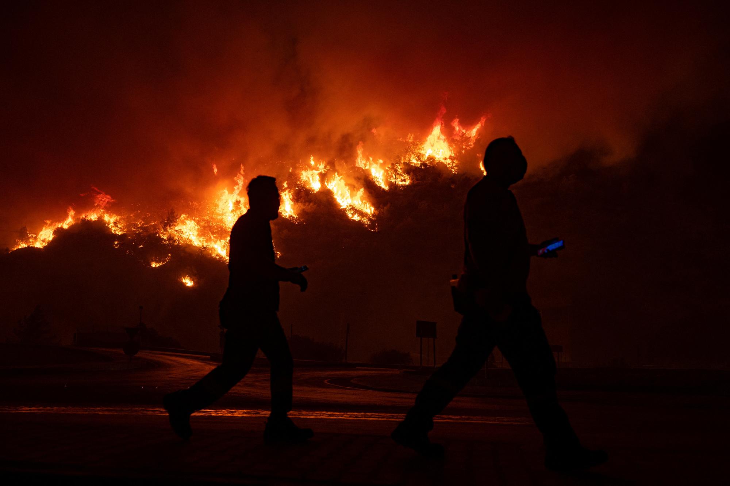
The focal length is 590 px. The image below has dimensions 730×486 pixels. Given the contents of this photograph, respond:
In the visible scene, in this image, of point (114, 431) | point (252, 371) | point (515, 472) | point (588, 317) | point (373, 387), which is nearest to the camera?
point (515, 472)

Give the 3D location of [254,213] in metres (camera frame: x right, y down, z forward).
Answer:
(-0.87, -0.23, 4.68)

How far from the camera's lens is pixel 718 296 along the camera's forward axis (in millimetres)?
69000

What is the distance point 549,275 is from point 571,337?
27.3 ft

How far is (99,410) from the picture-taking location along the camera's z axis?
7332 mm

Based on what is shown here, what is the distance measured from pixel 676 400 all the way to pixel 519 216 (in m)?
10.8

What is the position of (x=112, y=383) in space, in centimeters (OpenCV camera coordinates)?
(-580, 323, 1365)

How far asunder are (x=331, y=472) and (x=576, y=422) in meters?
5.35

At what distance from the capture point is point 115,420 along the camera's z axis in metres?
6.01

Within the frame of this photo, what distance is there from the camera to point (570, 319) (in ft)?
235

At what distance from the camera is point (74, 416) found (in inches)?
250

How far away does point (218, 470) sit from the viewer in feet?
10.7

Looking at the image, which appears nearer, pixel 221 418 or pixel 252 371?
pixel 221 418

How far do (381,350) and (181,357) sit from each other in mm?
29356

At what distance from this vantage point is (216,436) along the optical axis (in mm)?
4512

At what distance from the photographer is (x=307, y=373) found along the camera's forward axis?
2266cm

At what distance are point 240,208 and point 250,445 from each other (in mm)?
71705

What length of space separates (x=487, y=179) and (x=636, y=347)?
7200 cm

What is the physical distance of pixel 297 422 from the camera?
6406 millimetres

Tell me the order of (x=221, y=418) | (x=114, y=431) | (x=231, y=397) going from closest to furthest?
(x=114, y=431)
(x=221, y=418)
(x=231, y=397)

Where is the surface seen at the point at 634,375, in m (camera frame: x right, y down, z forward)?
(9.72, 4.79, 21.47)

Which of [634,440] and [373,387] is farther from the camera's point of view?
[373,387]

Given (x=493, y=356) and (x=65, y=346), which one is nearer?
(x=493, y=356)
